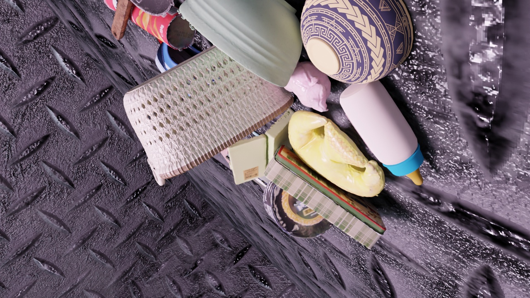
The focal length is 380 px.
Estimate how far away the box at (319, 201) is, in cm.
62.0
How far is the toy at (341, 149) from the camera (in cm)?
56.4
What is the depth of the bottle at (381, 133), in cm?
43.4
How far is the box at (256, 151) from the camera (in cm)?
70.7
